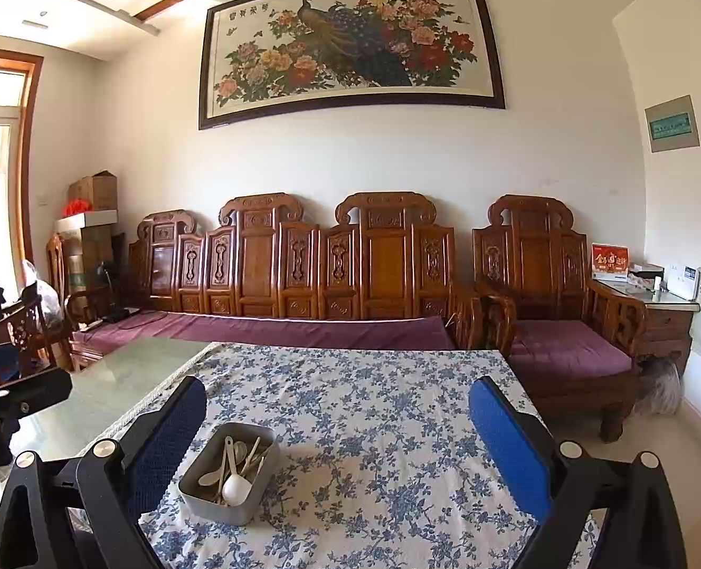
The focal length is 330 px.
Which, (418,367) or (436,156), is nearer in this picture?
(418,367)

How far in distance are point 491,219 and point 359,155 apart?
0.774 m

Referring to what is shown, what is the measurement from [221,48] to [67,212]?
1.540 meters

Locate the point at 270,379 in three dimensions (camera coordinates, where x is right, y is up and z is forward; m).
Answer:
(-0.220, -0.262, 0.853)

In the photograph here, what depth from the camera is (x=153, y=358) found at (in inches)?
37.15

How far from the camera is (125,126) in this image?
1798 millimetres

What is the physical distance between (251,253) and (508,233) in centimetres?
140.1

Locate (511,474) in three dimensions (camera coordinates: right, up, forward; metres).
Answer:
(0.050, -0.058, 0.079)

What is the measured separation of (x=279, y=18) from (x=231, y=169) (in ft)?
3.445

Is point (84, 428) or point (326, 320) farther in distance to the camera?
point (326, 320)

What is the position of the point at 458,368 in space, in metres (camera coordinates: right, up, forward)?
(0.313, -0.239, 0.879)

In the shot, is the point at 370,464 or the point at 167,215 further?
the point at 167,215

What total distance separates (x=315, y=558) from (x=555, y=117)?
2108 mm

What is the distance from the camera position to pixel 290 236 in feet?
5.675

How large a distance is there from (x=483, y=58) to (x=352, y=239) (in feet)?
4.291

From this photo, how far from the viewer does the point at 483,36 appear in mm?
1348

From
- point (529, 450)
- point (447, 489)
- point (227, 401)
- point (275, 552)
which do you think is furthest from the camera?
point (227, 401)

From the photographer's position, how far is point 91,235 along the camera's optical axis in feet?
5.420

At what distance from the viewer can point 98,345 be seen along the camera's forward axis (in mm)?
1327

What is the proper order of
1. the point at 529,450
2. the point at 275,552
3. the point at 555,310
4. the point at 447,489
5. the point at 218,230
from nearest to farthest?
the point at 529,450 < the point at 275,552 < the point at 447,489 < the point at 555,310 < the point at 218,230

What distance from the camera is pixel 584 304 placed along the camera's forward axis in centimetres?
143.6

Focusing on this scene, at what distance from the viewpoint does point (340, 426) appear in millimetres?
649

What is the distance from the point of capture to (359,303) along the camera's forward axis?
1.666m
